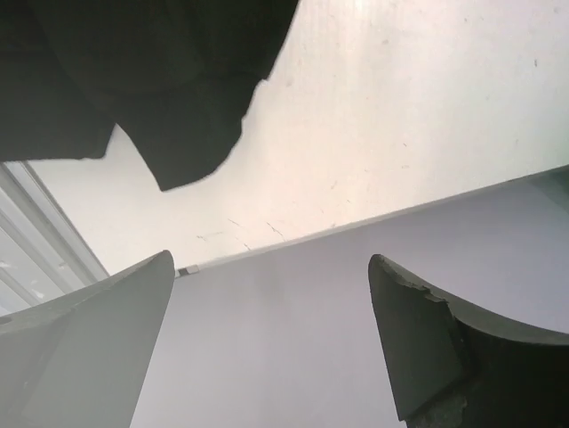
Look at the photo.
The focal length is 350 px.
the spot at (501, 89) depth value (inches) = 10.7
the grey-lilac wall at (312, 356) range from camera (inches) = 11.7
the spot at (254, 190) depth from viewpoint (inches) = 10.8
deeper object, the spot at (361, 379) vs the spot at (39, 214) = spot at (361, 379)
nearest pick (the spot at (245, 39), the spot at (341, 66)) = spot at (245, 39)
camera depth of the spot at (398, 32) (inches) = 8.6
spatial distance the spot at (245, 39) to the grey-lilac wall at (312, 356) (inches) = 9.6
